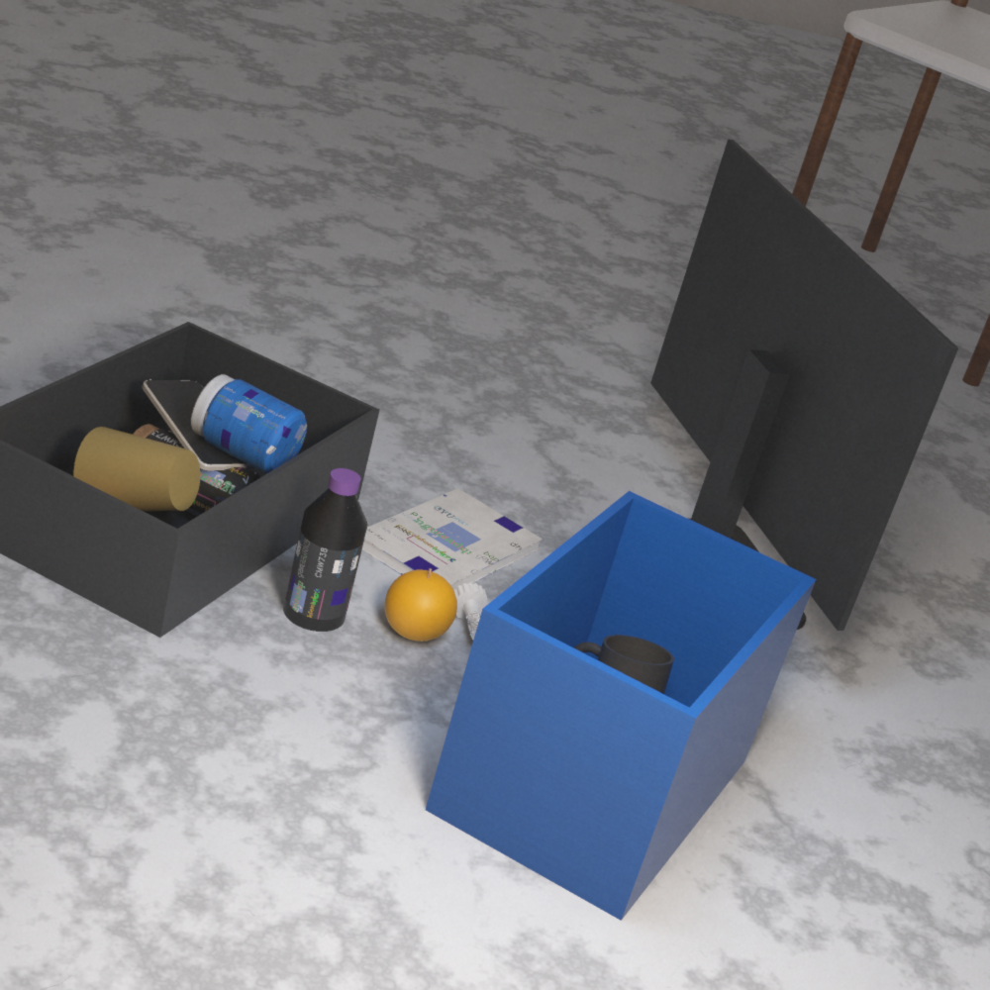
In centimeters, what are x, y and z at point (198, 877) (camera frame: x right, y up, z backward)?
(-24.1, -31.1, -143.3)

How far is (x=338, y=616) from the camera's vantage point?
177.5cm

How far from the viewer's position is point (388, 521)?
1.964m

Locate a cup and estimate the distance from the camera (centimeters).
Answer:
(139,470), 179.2 centimeters

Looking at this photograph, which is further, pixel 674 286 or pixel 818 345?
pixel 674 286

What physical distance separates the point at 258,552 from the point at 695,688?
469 millimetres

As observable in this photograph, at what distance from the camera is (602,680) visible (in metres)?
1.437

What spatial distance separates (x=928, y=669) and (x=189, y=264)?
115.3cm

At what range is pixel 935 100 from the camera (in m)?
4.404

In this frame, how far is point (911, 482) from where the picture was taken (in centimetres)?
241.9

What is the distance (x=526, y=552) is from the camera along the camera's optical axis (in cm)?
199.9

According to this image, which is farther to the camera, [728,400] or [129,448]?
[728,400]

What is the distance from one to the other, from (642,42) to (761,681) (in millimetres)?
2859

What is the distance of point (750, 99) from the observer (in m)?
3.981

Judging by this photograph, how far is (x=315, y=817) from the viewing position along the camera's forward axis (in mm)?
1531

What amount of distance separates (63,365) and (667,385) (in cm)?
73.4

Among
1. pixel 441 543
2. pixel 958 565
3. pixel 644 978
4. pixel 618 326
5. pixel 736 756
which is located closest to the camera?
pixel 644 978

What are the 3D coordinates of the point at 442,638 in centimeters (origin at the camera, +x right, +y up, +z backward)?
(-5.4, -14.7, -181.7)

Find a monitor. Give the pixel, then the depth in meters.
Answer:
[797,381], 1.895 meters
